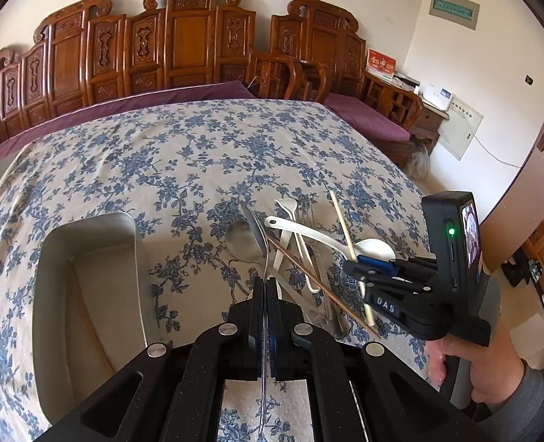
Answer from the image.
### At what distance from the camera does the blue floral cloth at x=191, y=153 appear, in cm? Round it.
37 centimeters

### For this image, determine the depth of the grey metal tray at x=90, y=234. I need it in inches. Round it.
8 inches

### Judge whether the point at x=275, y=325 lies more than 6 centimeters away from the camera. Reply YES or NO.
YES

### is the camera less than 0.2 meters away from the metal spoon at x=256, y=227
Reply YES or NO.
NO

